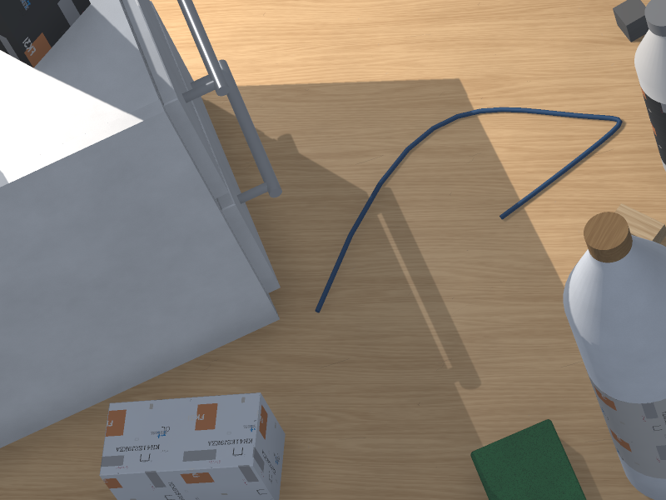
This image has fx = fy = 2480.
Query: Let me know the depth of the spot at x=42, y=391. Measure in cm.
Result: Looks like 202 cm.
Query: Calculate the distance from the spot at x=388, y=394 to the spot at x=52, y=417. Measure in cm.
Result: Around 28 cm.
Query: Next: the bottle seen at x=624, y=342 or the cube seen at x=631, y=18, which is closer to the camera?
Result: The nearer one is the bottle.
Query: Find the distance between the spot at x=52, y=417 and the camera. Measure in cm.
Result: About 205 cm.
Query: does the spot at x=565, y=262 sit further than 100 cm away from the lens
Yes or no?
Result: yes
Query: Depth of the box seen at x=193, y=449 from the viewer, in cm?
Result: 192 cm, roughly.
